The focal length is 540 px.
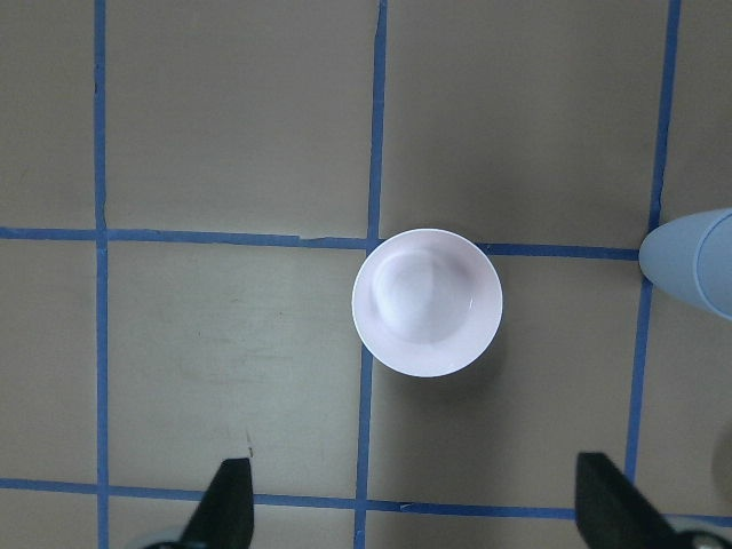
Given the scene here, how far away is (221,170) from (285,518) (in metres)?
0.32

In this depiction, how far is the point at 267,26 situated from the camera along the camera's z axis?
1.459 feet

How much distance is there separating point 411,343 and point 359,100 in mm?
213

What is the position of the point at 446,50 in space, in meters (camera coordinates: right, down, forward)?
(0.059, -0.184, 0.442)

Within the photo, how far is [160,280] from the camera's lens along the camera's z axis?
0.47 m

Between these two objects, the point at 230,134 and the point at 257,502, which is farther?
the point at 257,502

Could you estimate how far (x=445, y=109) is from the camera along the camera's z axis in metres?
0.45

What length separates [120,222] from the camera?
0.47 metres

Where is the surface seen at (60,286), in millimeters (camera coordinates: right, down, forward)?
(-283, 12, 479)

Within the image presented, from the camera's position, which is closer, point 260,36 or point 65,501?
point 260,36

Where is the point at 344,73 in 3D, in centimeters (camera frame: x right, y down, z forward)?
(-2.6, -16.7, 44.8)

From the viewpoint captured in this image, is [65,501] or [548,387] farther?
[65,501]

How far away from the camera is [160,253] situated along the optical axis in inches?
18.58

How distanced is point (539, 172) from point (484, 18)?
0.13 m

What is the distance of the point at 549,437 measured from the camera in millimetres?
477

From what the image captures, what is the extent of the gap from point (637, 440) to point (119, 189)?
0.51m

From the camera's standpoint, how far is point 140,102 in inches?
17.98

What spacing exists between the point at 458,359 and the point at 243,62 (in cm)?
30.5

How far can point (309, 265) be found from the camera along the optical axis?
1.536 ft

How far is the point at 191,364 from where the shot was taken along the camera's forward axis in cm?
48.3

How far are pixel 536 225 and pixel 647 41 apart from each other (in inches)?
6.81
